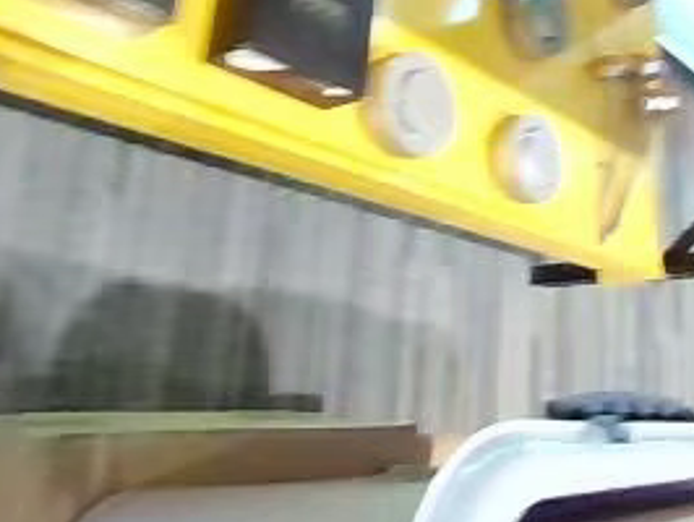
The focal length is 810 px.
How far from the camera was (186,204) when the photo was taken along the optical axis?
758mm

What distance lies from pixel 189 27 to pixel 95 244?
253mm

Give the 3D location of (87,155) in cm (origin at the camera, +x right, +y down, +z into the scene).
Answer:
(-21.1, -8.9, 70.6)

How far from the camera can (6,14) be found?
0.463 meters

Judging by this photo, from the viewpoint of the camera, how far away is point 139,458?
1.749 ft

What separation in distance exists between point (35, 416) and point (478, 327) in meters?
0.523

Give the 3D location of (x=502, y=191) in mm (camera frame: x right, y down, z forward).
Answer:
(142, -62, 726)

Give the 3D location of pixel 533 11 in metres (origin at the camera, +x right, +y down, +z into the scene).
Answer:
(0.187, -0.249, 0.782)

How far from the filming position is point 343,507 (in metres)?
0.391

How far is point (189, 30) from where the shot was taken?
0.516 meters

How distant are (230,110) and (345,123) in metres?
0.091

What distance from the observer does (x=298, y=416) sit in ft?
2.636

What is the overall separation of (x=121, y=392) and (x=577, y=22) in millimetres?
574

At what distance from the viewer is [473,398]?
984mm

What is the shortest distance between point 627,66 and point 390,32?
15.36 inches

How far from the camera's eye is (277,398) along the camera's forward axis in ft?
2.634

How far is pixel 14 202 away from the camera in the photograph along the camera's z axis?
668mm
